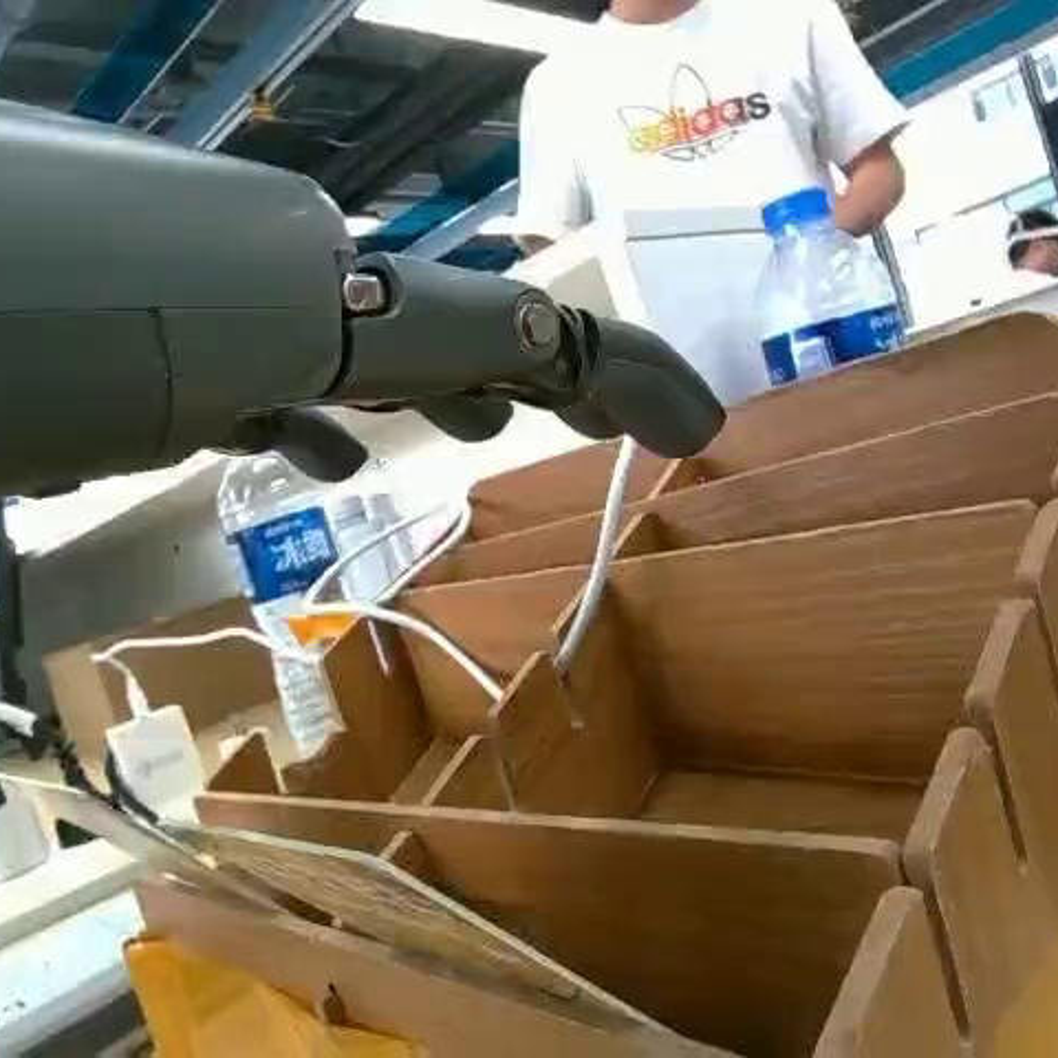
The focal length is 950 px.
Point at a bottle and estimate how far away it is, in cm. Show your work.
Pixel: (834, 325)
Edge pixels: (758, 298), (881, 260)
Apparent size = sqrt((881 - 758)^2 + (298 - 260)^2) = 129 px
Physical size: about 5.8 cm
Depth = focal length * physical size / apparent size = 950 * 5.8 / 129 = 42.7 cm
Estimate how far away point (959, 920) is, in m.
0.113
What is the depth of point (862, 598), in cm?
18.0
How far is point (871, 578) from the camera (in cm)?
17.8
